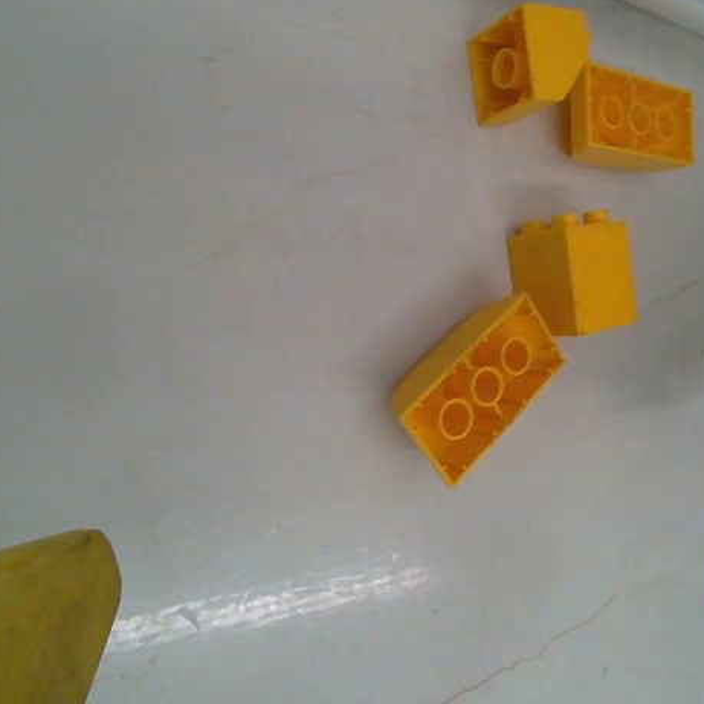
<question>Teleop here, how wide is the tilted brick @ (526, 63) so I can set the jaws? Use mm. Digits only.</question>
<answer>42</answer>
<question>depth of the flat brick @ (629, 115)
Use mm. Digits only.</question>
<answer>237</answer>
